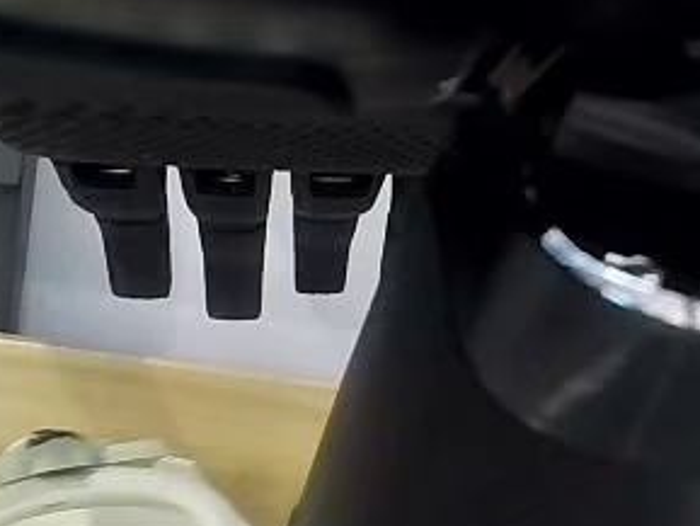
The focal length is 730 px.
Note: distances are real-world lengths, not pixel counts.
> Estimate the distance that separates pixel <548, 502> and pixel <434, 507>. A rough figure will do. Tell me briefly.
Roughly 11 millimeters in a straight line.
> Work out how far pixel <463, 100> is from the camera's viewpoint. A rough figure will do. Tell me briefly.
Pixel <463, 100> sits about 63 millimeters away.
> How much is the distance from pixel <396, 422> to pixel <463, 100>? A rough figure will do. Tell me briefly.
Estimated: 30 millimeters.
> Any idea how far pixel <59, 52> is from pixel <405, 384>? A rough figure will do. Tell me briefly.
My estimate is 41 millimeters.
> How far back from the lens is pixel <396, 422>? A rough figure will do. Tell me briefly.
I'd say 69 millimeters.
> distance camera pixel <59, 52>
A rough figure will do. Tell me briefly.
Looks like 57 millimeters.
> Is pixel <434, 507> in excess of 40 millimeters from the lens? Reply YES or NO.
YES.
> What's the depth to pixel <548, 502>? A rough figure will do. Tell me briefly.
Pixel <548, 502> sits about 60 millimeters away.
